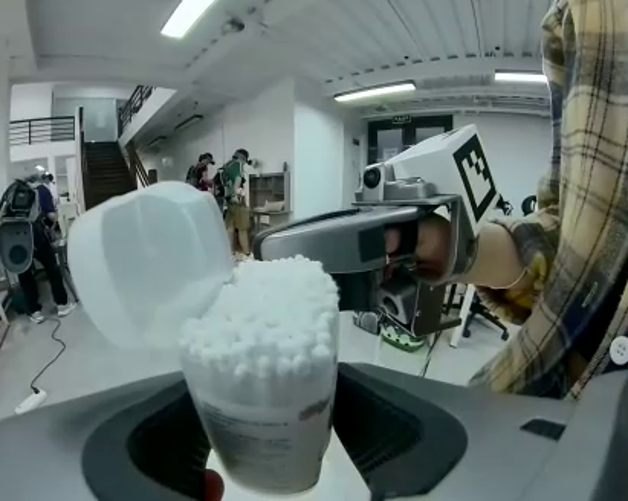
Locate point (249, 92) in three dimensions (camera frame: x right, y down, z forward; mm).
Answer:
(-1008, -2743, 3417)

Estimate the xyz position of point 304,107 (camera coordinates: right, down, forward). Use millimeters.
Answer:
(-81, -2239, 3307)

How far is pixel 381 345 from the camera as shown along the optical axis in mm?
1605

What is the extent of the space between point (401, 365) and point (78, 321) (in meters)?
2.651

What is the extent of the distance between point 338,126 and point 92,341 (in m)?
4.742

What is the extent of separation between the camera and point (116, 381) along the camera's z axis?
0.963m

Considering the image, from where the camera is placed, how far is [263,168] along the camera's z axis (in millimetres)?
3687

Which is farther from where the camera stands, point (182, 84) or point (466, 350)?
point (182, 84)

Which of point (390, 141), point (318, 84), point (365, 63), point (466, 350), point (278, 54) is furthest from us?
point (390, 141)

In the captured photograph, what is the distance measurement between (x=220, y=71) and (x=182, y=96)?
0.850 m

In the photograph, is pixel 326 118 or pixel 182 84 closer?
pixel 182 84

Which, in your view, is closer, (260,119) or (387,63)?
(387,63)

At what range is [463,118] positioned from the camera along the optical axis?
3.927 metres

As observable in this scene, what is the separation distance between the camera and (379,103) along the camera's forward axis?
411.3 centimetres

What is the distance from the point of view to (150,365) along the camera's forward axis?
1.160m

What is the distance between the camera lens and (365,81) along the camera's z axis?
3.147 m

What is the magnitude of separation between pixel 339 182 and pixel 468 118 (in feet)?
9.497

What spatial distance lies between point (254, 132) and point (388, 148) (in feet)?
9.644

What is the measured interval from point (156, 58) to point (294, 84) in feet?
6.419

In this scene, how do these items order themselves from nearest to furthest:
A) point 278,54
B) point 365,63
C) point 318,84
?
point 278,54 < point 365,63 < point 318,84

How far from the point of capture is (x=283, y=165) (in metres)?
3.467

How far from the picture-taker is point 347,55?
2601 millimetres

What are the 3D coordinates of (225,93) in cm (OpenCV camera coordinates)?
(-134.4, -257.7, 314.6)
